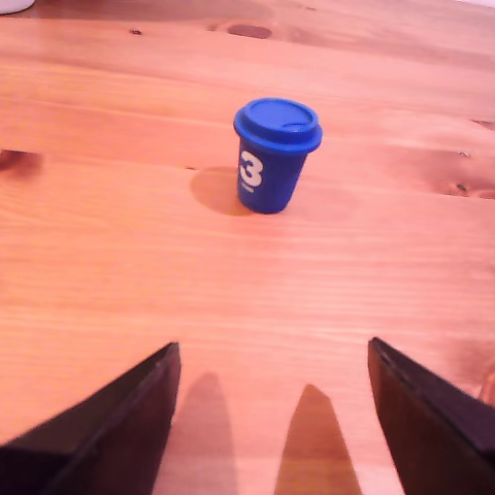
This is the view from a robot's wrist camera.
the blue capsule width (real) = 3 centimetres
the blue capsule length = 5 centimetres
Euclidean the blue capsule near (x=273, y=155)–the table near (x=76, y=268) = 8 centimetres
